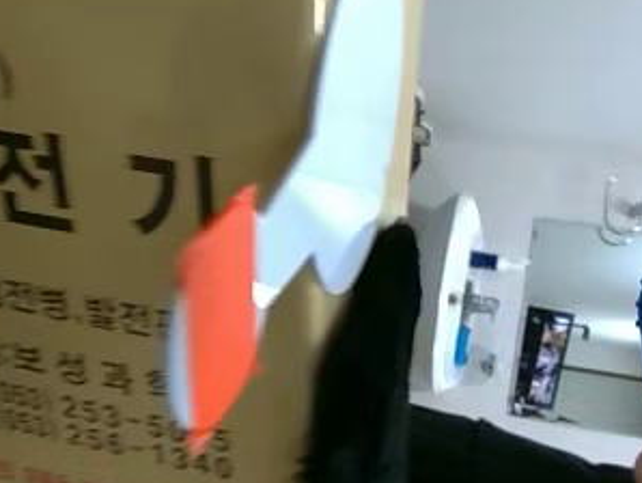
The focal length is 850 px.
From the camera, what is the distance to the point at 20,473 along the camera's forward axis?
0.20 meters

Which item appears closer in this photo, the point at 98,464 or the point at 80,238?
the point at 80,238

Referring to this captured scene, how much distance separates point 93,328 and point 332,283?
0.162 ft

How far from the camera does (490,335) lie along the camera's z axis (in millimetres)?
2475

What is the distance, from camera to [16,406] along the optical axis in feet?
0.62

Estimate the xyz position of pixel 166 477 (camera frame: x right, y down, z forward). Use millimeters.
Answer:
(-34, 52, 186)

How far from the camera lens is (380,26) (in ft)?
0.53

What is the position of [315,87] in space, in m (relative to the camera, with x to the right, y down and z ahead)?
(-0.001, -0.024, 0.131)

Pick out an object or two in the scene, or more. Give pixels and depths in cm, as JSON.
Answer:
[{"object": "orange-handled white round paddle", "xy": [360, 50], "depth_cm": 15.2}, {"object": "brown cardboard box", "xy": [39, 7], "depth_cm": 13.7}]

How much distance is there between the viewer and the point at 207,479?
182mm

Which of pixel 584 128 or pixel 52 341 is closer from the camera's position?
pixel 52 341

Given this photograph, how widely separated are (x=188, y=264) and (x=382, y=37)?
87mm

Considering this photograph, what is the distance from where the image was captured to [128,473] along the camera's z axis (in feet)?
0.62

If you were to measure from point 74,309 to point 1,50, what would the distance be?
0.05m

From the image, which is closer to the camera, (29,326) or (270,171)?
(270,171)

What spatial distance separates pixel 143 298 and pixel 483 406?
2414mm

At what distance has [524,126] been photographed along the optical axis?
2.37 meters

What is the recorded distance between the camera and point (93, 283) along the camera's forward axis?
164 millimetres
